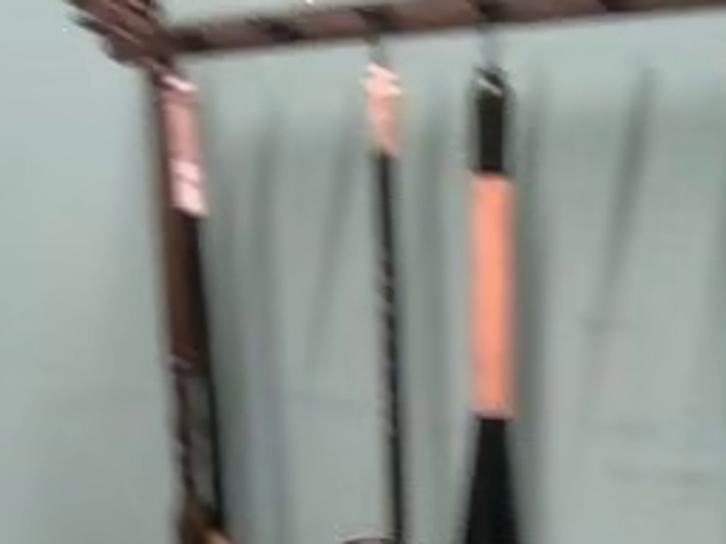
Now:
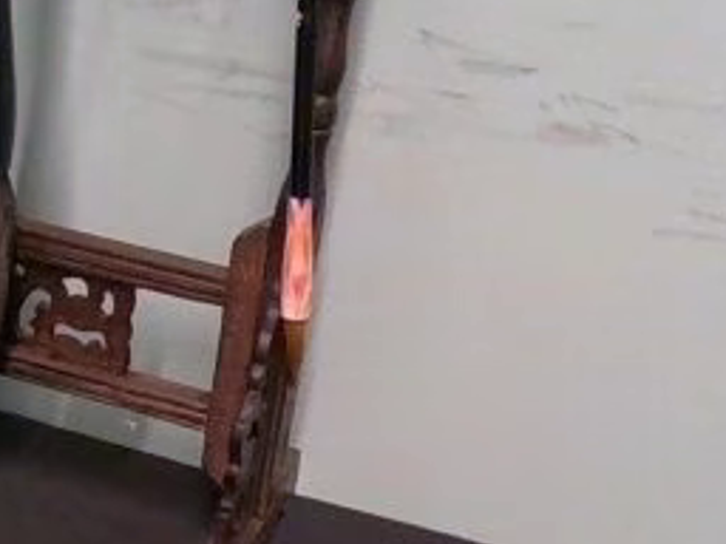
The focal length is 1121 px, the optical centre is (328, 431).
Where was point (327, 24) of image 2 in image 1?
out of view
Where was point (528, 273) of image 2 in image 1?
out of view
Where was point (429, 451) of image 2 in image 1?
out of view
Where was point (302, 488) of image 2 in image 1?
out of view
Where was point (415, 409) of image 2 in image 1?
out of view
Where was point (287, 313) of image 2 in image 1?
out of view
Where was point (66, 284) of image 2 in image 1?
out of view
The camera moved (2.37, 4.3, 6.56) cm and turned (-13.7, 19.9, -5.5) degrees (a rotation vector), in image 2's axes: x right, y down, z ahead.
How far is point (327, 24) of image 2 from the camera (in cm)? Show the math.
Same point in image 1: out of view, so can't triangulate
Estimated depth ≈ 30.9 cm
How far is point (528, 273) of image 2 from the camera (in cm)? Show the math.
Same point in image 1: out of view, so can't triangulate
Estimated depth ≈ 38.4 cm
